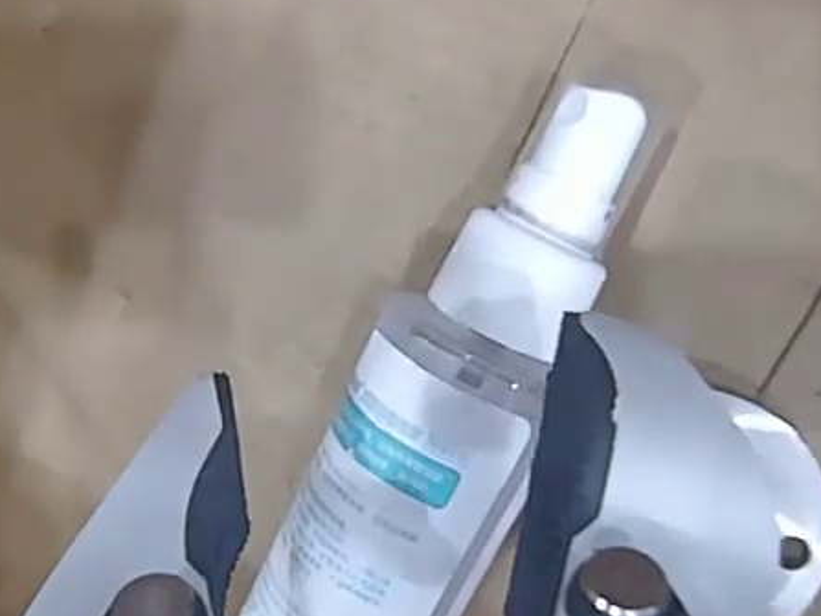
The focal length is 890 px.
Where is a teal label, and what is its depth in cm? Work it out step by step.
Pixel: (399, 466)
Edges: (336, 419), (452, 497)
Size in the image = sqrt((452 - 336)^2 + (497 - 419)^2) = 140 px
Physical size ≈ 2.3 cm
Depth = focal length * physical size / size in the image = 890 * 2.3 / 140 = 14.6 cm
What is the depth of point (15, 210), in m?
0.183
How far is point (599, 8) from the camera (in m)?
0.154
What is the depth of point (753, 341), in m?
0.163
